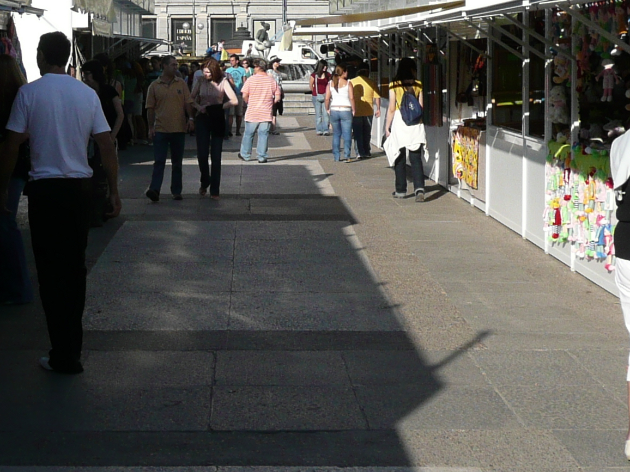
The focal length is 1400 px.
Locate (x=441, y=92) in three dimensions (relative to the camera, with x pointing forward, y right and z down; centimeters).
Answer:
(1910, 172, -195)

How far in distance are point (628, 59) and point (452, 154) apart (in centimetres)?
691

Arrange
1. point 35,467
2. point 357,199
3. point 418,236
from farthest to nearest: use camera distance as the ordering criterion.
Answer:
1. point 357,199
2. point 418,236
3. point 35,467

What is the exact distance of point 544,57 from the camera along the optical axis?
40.3 ft

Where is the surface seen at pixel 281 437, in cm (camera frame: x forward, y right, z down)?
(638, -15, 90)

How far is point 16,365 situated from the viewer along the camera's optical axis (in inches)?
305

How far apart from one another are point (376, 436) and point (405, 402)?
67 centimetres

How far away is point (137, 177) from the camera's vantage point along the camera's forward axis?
20.1 meters

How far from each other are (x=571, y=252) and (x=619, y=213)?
5.40 meters

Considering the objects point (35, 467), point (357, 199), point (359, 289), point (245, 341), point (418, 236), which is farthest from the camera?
point (357, 199)

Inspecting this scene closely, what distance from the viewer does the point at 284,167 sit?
22.1 m

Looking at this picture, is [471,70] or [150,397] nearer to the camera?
[150,397]

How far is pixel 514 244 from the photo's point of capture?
1324 centimetres

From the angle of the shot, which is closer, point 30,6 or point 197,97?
point 30,6

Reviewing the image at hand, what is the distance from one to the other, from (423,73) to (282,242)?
9.75 metres

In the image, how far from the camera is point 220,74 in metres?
18.3

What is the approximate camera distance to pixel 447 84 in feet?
65.7

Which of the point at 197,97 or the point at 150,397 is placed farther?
the point at 197,97

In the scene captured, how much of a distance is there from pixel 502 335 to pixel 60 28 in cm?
1316

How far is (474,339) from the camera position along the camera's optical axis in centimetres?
866

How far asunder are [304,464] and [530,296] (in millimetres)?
4693

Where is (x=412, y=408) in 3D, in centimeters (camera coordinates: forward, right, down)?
(694, 47, 83)

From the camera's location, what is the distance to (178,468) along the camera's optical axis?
5870mm
